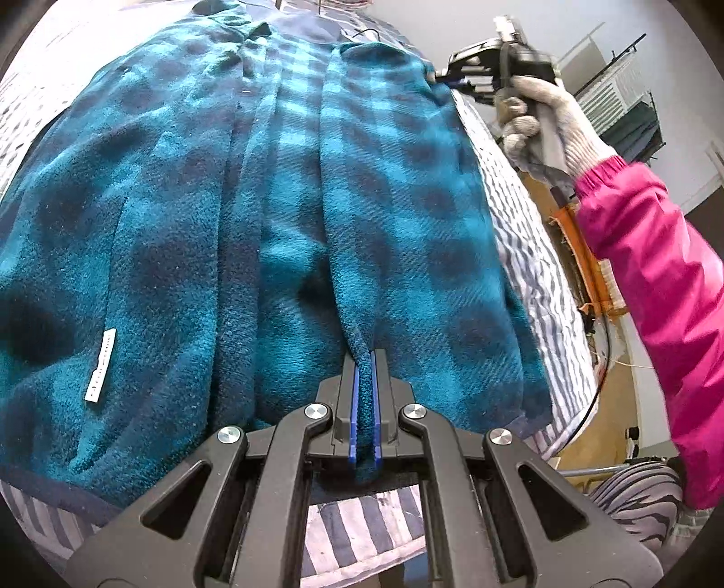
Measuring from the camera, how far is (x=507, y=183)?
1.120 ft

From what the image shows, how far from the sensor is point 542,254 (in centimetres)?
29.5

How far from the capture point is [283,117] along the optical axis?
0.158 metres

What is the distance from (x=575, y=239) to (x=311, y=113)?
1662 millimetres

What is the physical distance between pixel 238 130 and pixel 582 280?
1695mm

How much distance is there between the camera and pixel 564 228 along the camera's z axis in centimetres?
128.3

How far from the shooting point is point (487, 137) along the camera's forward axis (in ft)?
1.389

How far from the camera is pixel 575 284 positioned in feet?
3.945

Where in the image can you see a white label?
(101, 365)

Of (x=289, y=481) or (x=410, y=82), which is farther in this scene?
(x=410, y=82)

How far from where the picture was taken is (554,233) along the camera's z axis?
1314mm

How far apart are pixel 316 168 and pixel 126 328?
5.13 inches

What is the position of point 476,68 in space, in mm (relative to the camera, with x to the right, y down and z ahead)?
(128, -242, 216)

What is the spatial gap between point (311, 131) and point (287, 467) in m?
0.183

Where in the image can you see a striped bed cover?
[534, 253]

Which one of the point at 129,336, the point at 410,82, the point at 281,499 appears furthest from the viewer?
the point at 410,82

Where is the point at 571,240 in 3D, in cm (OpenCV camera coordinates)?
(121.9, -25.7, 125.1)

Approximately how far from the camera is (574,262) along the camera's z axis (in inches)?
48.59

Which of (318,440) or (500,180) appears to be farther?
(500,180)
